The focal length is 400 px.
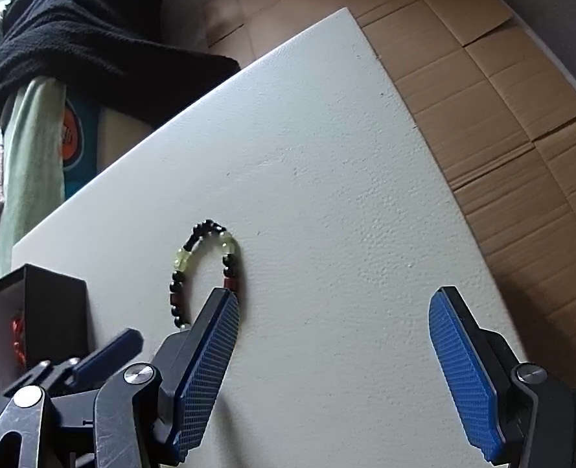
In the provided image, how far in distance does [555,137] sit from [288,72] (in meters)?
0.518

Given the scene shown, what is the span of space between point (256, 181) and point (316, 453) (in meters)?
0.153

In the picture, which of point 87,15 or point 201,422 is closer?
point 201,422

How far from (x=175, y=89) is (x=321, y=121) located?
0.682 meters

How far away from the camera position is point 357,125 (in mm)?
207

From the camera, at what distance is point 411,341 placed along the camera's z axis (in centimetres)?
16.6

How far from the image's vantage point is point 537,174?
1.743ft

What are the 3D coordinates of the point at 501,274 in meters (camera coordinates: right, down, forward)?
(0.310, 0.066, 0.528)

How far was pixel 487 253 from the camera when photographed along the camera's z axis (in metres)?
0.546

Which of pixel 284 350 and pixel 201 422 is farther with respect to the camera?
pixel 284 350

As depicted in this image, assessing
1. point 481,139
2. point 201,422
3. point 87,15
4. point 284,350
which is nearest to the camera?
point 201,422

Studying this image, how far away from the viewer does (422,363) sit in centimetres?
16.1

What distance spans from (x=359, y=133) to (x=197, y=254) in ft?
0.394

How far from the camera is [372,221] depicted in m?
0.190

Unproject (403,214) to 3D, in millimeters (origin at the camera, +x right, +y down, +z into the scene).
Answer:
(54, -9, 182)

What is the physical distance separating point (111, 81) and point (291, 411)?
0.693 meters

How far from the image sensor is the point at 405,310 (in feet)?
0.561

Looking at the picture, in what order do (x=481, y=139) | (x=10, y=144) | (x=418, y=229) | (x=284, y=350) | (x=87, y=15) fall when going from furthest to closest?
(x=87, y=15)
(x=481, y=139)
(x=10, y=144)
(x=284, y=350)
(x=418, y=229)

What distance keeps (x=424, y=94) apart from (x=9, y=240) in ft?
2.311

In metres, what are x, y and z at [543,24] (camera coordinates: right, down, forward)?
(0.445, -0.363, 0.525)

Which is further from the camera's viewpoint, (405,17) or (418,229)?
(405,17)

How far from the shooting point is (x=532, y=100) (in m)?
0.559

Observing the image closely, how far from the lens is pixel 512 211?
0.541 meters
